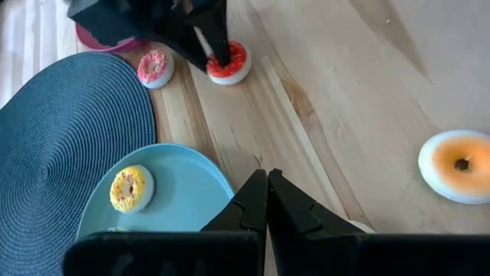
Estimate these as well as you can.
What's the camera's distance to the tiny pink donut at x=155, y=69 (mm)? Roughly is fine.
About 296 millimetres.
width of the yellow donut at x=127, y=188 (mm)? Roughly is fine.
About 46 millimetres.
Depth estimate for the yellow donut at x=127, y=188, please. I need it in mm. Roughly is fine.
About 249 millimetres.
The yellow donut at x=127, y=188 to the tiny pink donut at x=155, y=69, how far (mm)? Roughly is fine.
About 142 millimetres.
